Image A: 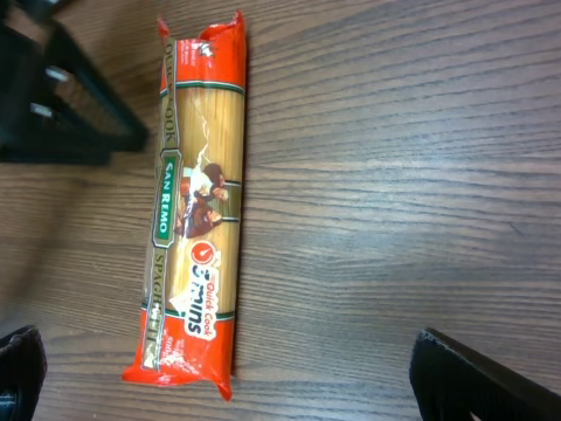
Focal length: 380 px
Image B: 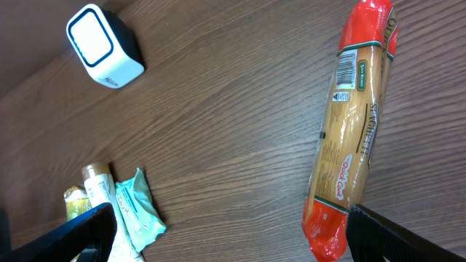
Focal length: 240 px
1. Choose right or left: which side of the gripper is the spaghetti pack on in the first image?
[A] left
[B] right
[A]
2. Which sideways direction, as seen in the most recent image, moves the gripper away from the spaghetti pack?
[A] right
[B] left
[B]
